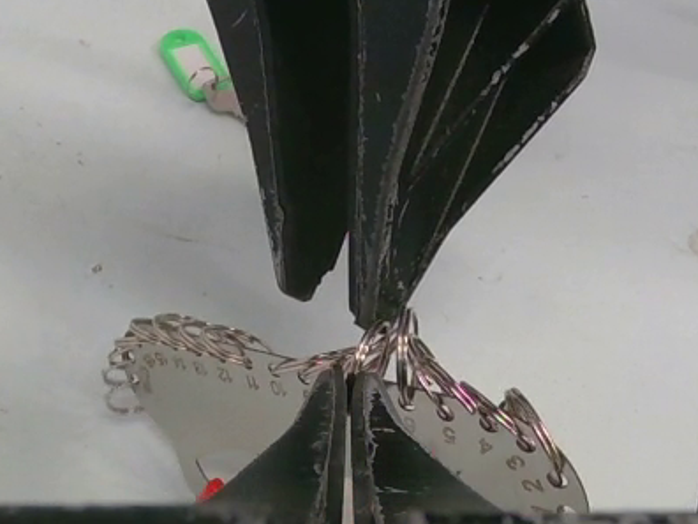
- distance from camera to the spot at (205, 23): 35.9cm.
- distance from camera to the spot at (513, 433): 15.4cm.
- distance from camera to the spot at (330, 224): 16.1cm.
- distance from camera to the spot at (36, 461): 23.9cm.
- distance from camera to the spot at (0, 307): 27.1cm.
